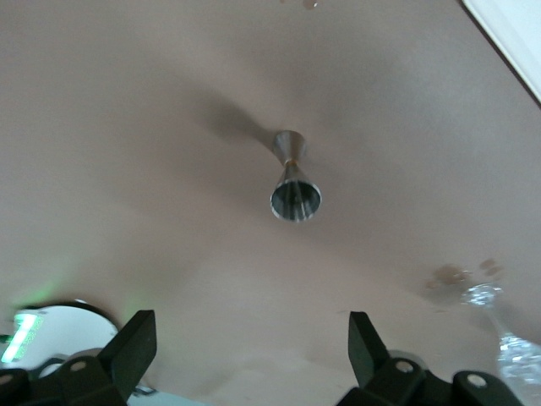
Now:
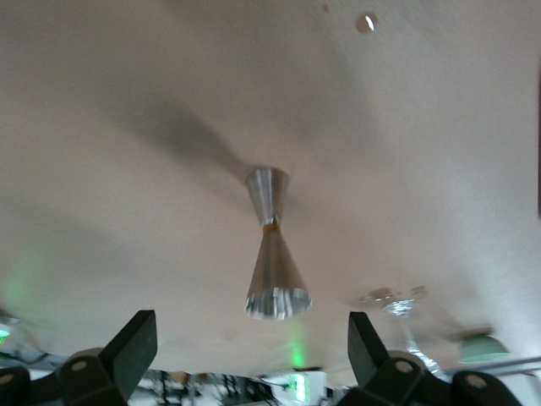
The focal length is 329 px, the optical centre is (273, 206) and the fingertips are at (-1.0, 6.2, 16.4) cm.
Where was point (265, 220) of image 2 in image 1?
[285, 161]
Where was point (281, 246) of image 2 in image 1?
[298, 173]
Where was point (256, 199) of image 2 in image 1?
[279, 153]
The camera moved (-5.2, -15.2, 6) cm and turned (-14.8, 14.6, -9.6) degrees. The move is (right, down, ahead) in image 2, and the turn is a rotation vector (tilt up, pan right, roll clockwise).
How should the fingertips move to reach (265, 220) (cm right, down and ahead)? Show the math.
Match in image 1: (285, 161)
Lens distortion: small
With the camera's turn undone = (285, 161) rotated by (14.8, -14.6, 9.6) degrees = (214, 63)
Parallax in y = 63 - 220 = -157 px
Pixels from centre = 63 - 206 = -143 px
Depth = (focal length * move down - pixels from centre * move ahead) / parallax = (329 * (-15.2) - (-143) * 6) / (-157) = (-5000.8 - (-858)) / (-157) = -4142.8 / (-157) = 26.4 cm
Right of the camera = (x - centre x) * depth / focal length = (265 - 273) * 26.4 / 329 = -0.6 cm
Down from the camera = (y - centre y) * depth / focal length = (220 - 206) * 26.4 / 329 = 1.1 cm
From the fingertips = (right, down, depth) - fingertips = (-0.6, 1.1, 26.4) - (-1.0, 6.2, 16.4) = (0.4, -5.1, 10.0) cm
Between the fingers? no
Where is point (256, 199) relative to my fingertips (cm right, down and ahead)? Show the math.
Match in image 1: (279, 153)
Lens distortion: small
With the camera's turn undone = (279, 153) rotated by (14.8, -14.6, 9.6) degrees = (208, 52)
Parallax in y = 52 - 199 = -147 px
Pixels from centre = 52 - 206 = -154 px
Depth = (focal length * move down - pixels from centre * move ahead) / parallax = (329 * (-15.2) - (-154) * 6) / (-147) = (-5000.8 - (-924)) / (-147) = -4076.8 / (-147) = 27.7 cm
Right of the camera = (x - centre x) * depth / focal length = (256 - 273) * 27.7 / 329 = -1.4 cm
Down from the camera = (y - centre y) * depth / focal length = (199 - 206) * 27.7 / 329 = -0.6 cm
From the fingertips = (right, down, depth) - fingertips = (-1.4, -0.6, 27.7) - (-1.0, 6.2, 16.4) = (-0.4, -6.8, 11.3) cm
Between the fingers? no
